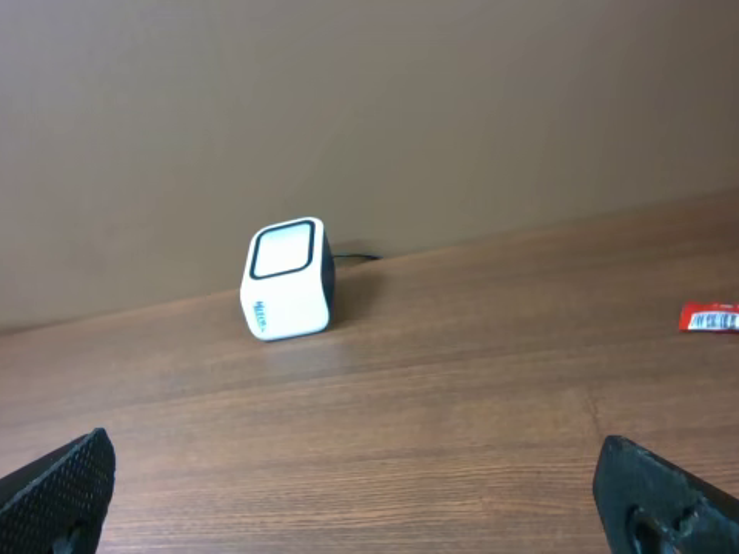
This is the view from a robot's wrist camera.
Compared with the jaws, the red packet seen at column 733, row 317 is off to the right.
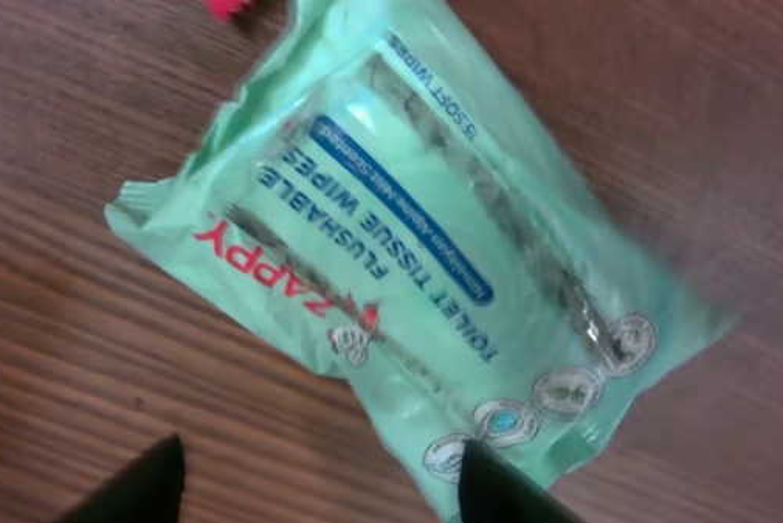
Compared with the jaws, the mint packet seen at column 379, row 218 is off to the right.
